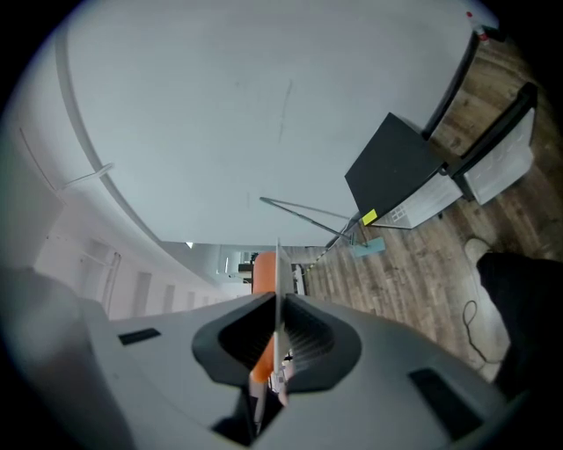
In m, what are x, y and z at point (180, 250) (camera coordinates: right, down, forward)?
(-1.581, 0.357, 1.768)

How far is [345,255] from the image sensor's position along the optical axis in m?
1.34

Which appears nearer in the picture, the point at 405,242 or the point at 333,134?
the point at 333,134

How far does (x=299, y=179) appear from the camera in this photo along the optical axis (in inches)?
30.11

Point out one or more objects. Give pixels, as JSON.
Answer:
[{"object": "plate", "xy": [277, 279]}, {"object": "sausage", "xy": [263, 268]}]

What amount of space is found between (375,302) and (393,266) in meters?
0.36

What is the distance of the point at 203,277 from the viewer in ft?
9.38

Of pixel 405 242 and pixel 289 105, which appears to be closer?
pixel 289 105

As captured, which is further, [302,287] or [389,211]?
[302,287]

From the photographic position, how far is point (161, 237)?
1141 mm

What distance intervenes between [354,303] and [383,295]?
361 millimetres

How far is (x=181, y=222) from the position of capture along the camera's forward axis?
0.98 meters

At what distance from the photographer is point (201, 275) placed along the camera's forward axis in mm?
2736

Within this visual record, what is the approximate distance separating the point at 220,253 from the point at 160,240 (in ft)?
12.03

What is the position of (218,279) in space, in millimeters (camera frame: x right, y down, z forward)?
(-2075, 1699, 3948)

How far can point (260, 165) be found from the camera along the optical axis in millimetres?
666

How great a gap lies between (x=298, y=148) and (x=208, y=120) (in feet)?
1.44

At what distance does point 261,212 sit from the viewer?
38.62 inches
